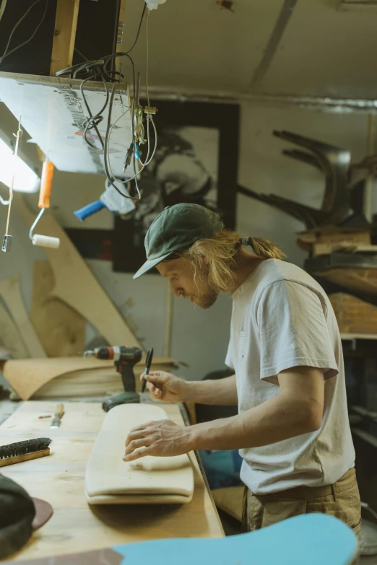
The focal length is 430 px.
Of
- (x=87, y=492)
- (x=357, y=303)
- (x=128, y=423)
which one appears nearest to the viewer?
(x=87, y=492)

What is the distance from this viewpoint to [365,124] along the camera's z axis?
3.16 metres

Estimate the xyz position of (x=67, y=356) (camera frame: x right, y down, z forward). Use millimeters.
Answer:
(-797, 485, 2838)

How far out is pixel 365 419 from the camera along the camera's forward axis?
2.38 metres

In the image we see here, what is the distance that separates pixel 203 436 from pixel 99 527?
319mm

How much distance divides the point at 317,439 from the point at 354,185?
2.29m

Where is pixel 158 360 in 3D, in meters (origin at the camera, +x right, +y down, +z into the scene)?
(-0.18, 0.48, 2.64)

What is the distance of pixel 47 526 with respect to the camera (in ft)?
3.15

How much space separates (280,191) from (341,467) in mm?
2207

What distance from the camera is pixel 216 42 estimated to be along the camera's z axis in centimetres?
252

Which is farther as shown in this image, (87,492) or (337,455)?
(337,455)

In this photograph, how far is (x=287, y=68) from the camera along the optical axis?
279 cm

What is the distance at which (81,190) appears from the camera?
9.74 feet

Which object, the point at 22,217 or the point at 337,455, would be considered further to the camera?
the point at 22,217

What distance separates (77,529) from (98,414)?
1.02 m

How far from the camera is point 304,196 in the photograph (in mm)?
3109

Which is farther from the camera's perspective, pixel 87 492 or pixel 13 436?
pixel 13 436

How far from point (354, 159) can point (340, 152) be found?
1.14 ft

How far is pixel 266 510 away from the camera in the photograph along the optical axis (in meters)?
1.29

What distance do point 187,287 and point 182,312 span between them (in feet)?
4.96

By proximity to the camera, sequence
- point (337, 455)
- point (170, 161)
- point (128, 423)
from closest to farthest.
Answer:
point (337, 455)
point (128, 423)
point (170, 161)

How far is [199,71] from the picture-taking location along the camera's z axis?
2.86 meters

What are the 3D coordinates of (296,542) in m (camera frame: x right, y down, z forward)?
(0.19, 0.47, 0.77)
